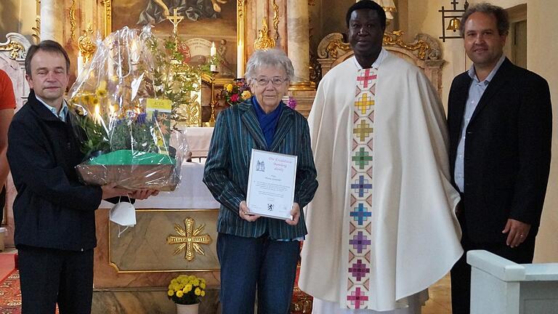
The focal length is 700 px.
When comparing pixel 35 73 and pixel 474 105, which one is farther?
pixel 474 105

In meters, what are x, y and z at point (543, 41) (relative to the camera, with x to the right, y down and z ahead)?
(2.01, -0.87, 5.30)

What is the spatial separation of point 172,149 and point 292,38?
561 cm

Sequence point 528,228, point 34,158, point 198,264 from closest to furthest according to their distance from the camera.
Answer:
point 34,158 → point 528,228 → point 198,264

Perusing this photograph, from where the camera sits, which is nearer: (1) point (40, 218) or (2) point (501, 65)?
(1) point (40, 218)

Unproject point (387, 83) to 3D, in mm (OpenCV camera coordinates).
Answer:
(532, -358, 3418)

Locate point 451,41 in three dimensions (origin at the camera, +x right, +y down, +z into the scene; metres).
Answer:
(2.13, -1.42, 8.61)

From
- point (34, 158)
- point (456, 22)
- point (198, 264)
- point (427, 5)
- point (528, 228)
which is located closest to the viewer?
point (34, 158)

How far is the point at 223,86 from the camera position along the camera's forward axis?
27.5ft

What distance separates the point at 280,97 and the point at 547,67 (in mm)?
3060

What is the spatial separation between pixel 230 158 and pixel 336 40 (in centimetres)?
586

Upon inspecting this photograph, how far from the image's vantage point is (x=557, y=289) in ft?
7.46

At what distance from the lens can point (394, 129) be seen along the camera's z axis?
3.39m

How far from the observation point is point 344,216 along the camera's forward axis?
3434 millimetres

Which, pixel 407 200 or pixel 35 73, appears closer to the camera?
pixel 35 73

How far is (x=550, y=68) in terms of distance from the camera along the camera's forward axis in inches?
204

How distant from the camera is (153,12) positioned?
8547mm

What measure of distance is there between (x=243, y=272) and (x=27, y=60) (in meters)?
1.21

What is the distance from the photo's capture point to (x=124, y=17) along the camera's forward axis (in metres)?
8.59

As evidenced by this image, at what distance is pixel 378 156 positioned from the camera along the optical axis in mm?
3375

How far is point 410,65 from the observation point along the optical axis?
11.3 ft

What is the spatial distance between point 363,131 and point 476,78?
59 centimetres

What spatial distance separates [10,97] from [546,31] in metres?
3.86
